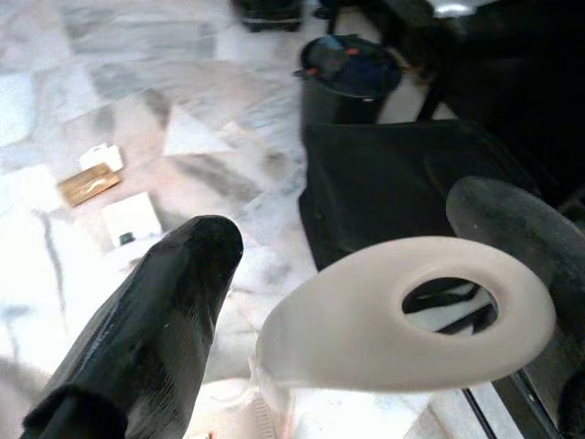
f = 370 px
[request] Determine whether the spot at pixel (x=296, y=183) is positioned at a distance of less than 47 cm from the camera. Yes or no?
[reply] No
[request] Determine whether the spot at pixel (x=369, y=420) is positioned at a distance of less than 30 cm from the camera. Yes or no?
[reply] No
[request] Determine whether the spot at pixel (x=369, y=342) is positioned at a distance of less than 10 cm from the camera. Yes or no?
[reply] Yes
[request] Determine whether the spot at pixel (x=554, y=236) is positioned at a distance of less than 5 cm from the camera. Yes or no?
[reply] No
[request] Determine whether the spot at pixel (x=47, y=273) is positioned at a distance of less than 210 cm from the camera. Yes or no?
[reply] Yes
[request] Determine whether the spot at pixel (x=260, y=272) is positioned at a distance of less than 120 cm from the camera. Yes or no?
[reply] Yes
[request] What's the z-distance of the spot at pixel (x=196, y=112) from the camera?
[reply] That's 121.4 cm.
